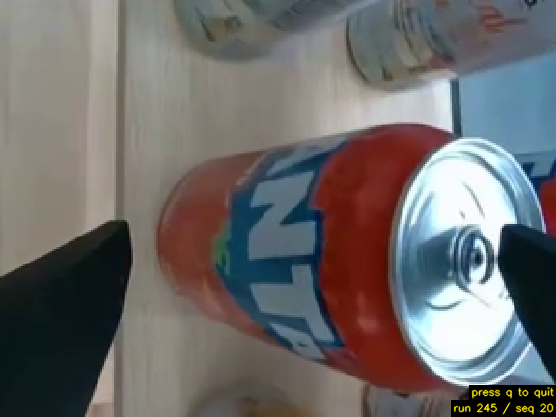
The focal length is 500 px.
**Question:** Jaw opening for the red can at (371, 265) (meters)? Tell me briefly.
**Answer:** 0.056 m, roughly.

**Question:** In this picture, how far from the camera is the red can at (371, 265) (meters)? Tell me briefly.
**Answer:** Roughly 0.101 m.

